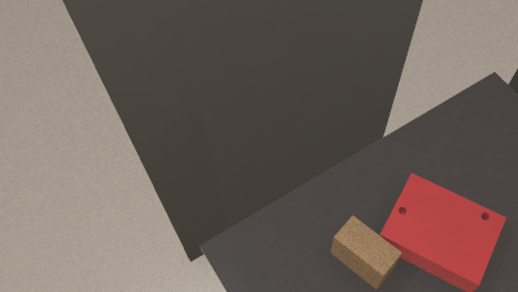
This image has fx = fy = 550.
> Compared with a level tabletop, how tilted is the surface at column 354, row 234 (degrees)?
0
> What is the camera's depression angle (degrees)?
59
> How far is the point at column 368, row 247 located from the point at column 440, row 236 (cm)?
14.8
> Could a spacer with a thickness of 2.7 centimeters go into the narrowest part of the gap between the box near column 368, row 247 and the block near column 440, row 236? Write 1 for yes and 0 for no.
0
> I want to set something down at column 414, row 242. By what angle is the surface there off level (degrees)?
1
